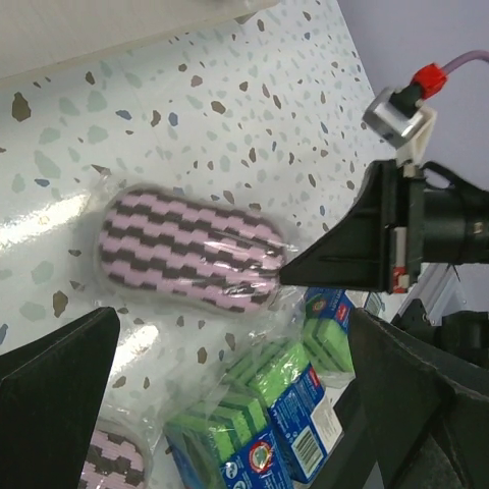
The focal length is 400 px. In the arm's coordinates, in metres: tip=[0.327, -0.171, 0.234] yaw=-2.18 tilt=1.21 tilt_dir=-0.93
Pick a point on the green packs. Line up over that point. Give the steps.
Green packs: pixel (263, 420)
Going straight down, the gripper lands at: (59, 332)
Gap right in the picture ~ 0.156 m
Gap up in the picture ~ -0.072 m
Picture right, in the arm's axes = (cos(yaw), sin(yaw)) = (cos(-2.18), sin(-2.18)) = (-0.572, -0.820)
Picture up, in the arm's axes = (-sin(yaw), cos(yaw)) = (0.820, -0.572)
Move = gap right * picture right + gap up * picture up = 0.156 * (-0.572, -0.820) + (-0.072) * (0.820, -0.572) = (-0.148, -0.087) m
Goal = tip + move = (0.327, -0.171) + (-0.148, -0.087) = (0.179, -0.258) m
Distance to move = sqrt((-0.148)**2 + (-0.087)**2) = 0.172 m
Lined up already (within 0.02 m)? 0.172 >= 0.02, so no
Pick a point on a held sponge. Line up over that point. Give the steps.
Held sponge: pixel (191, 249)
Going straight down, the gripper lands at: (59, 332)
Gap right in the picture ~ 0.068 m
Gap up in the picture ~ 0.065 m
Picture right, in the arm's axes = (cos(yaw), sin(yaw)) = (cos(-2.18), sin(-2.18)) = (-0.572, -0.820)
Picture up, in the arm's axes = (-sin(yaw), cos(yaw)) = (0.820, -0.572)
Move = gap right * picture right + gap up * picture up = 0.068 * (-0.572, -0.820) + 0.065 * (0.820, -0.572) = (0.014, -0.093) m
Goal = tip + move = (0.327, -0.171) + (0.014, -0.093) = (0.341, -0.264) m
Distance to move = sqrt(0.014**2 + (-0.093)**2) = 0.094 m
Lined up already (within 0.02 m)? 0.094 >= 0.02, so no
